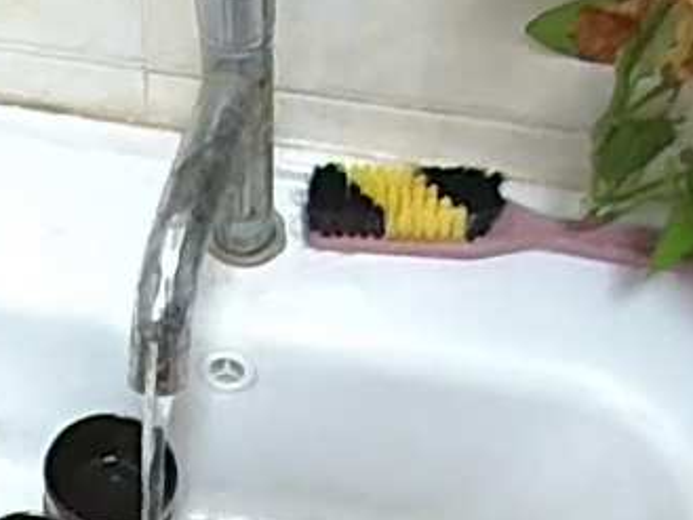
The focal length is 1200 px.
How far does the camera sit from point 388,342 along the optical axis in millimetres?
611

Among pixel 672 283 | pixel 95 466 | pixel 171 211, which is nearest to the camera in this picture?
pixel 171 211

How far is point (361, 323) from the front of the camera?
612 mm

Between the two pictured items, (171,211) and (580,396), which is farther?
(580,396)

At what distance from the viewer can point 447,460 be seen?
61.3cm

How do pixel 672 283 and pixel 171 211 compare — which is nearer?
pixel 171 211

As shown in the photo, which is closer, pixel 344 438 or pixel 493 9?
pixel 493 9

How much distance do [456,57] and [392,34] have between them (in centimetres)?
3.1

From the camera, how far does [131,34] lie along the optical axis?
58.4cm

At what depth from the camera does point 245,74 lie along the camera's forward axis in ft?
1.560

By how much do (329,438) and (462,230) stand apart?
13.0 centimetres

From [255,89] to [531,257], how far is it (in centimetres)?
17.9

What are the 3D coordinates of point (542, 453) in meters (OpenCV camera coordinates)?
(0.094, 0.094, 0.594)

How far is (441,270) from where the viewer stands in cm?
59.9

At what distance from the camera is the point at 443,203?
583 mm

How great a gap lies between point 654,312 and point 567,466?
86 mm

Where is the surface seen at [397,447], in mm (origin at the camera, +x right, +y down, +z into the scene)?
(25, 96, 619)

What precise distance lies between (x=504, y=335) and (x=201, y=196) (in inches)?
8.08

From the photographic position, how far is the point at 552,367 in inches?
23.23

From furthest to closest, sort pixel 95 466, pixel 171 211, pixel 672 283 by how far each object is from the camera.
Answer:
pixel 672 283
pixel 95 466
pixel 171 211

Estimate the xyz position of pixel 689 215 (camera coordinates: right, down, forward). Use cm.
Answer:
(14.8, -1.9, 54.6)

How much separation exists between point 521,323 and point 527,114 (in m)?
0.101

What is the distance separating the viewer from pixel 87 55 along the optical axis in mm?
598
